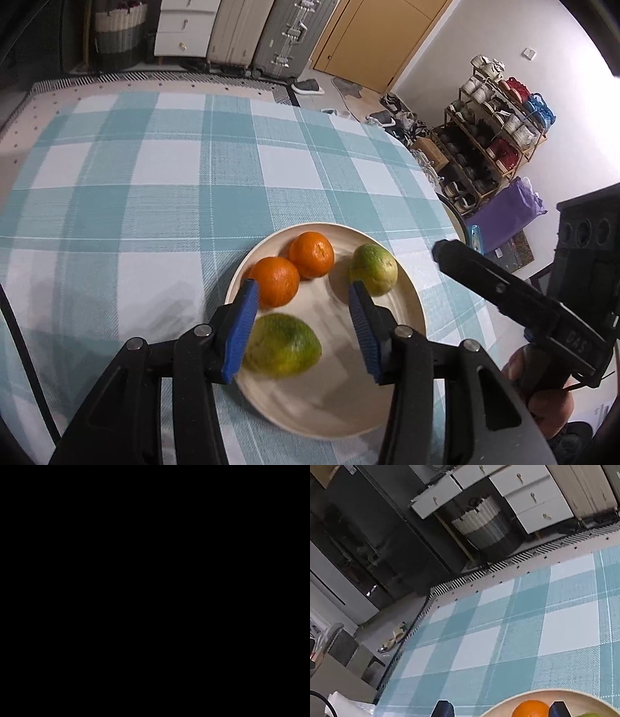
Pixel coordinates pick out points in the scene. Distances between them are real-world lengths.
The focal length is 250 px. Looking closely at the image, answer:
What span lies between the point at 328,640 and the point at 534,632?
176.8 cm

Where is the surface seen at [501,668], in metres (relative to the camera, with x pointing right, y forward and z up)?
(0.047, 0.310, -0.101)

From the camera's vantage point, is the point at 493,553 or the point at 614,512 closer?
the point at 614,512

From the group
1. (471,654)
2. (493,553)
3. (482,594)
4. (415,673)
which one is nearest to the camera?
(471,654)

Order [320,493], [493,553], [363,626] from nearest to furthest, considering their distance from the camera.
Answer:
[493,553], [320,493], [363,626]

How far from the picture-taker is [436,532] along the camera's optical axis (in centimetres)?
223.5

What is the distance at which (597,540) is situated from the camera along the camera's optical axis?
4.147 ft

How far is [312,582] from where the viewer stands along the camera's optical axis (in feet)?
11.157

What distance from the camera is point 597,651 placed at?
232 mm

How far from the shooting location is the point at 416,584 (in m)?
2.631

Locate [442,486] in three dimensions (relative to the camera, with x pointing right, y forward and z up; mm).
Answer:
(-186, 1733, 790)

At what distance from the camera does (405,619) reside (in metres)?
2.509

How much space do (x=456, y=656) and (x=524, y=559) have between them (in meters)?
1.412

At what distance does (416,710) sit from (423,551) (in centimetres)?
198.4

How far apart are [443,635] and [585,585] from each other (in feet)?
0.945

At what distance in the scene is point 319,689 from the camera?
112.1 centimetres

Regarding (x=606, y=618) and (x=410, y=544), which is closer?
(x=606, y=618)

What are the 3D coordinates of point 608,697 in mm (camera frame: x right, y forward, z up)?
(133, 187, -94)

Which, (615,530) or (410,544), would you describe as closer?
(615,530)

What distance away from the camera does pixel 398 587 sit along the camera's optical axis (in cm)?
298.5

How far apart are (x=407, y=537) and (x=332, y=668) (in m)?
1.346

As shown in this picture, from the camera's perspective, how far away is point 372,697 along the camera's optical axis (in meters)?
1.318

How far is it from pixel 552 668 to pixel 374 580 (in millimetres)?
3109
